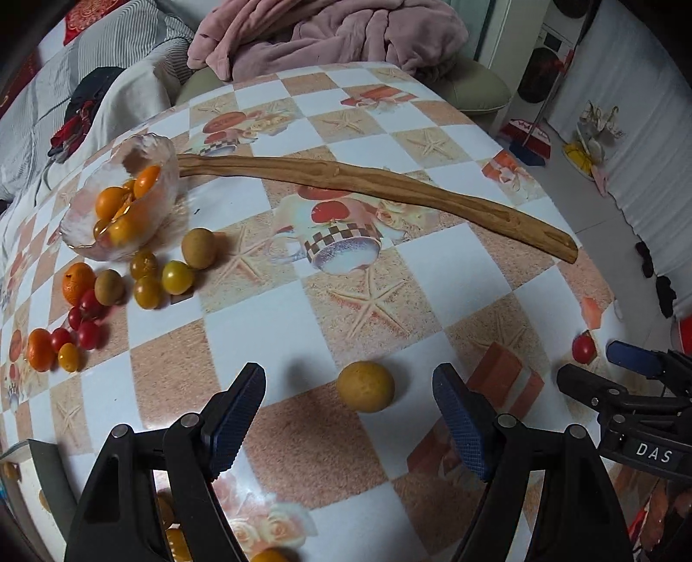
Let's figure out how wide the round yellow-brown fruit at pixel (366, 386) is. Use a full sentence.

A gripper closing on the round yellow-brown fruit at pixel (366, 386) needs an opening of about 2.7 cm.

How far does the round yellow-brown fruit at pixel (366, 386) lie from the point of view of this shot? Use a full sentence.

The camera sees the round yellow-brown fruit at pixel (366, 386) at a depth of 11.7 cm.

